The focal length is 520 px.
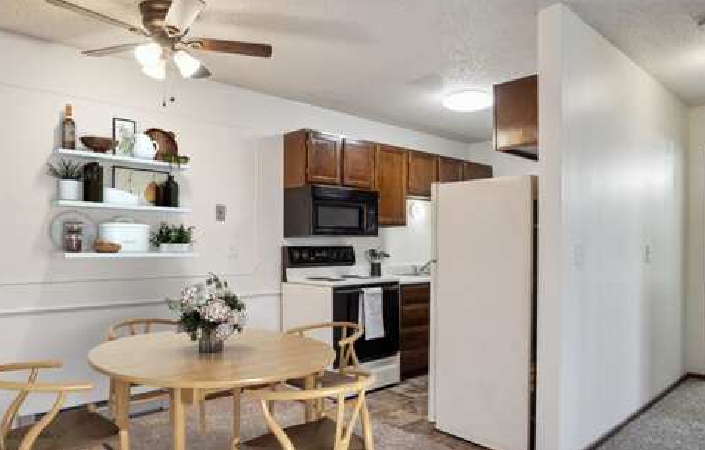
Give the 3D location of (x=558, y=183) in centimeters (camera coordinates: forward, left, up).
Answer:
(269, -108, 22)

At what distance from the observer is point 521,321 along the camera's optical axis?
284 cm

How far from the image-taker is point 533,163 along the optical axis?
18.9ft

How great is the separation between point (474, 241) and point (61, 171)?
2619 mm

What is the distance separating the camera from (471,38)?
124 inches

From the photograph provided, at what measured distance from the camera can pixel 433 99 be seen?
4459 mm

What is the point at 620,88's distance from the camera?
131 inches

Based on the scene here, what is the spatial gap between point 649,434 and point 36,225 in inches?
161

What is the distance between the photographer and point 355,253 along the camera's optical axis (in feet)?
16.8

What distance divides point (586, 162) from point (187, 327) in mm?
2300

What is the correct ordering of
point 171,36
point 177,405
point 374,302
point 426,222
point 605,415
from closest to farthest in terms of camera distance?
1. point 177,405
2. point 171,36
3. point 605,415
4. point 374,302
5. point 426,222

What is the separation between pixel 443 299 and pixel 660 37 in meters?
2.04

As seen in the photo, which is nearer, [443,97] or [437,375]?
[437,375]

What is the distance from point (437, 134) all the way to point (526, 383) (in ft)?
11.8

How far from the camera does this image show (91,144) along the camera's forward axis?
11.0ft

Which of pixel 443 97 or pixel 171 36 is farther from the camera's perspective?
pixel 443 97

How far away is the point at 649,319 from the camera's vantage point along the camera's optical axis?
3.77 meters

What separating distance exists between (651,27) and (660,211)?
1.56 m

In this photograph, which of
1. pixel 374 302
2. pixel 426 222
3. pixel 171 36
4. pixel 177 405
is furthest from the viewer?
pixel 426 222

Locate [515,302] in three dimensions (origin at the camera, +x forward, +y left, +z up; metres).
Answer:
(2.88, -0.92, -0.44)

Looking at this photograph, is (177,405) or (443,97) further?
(443,97)

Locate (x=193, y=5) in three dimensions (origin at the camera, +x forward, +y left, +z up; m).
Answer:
(2.33, 0.69, 0.96)

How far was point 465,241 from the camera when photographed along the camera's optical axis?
315 cm
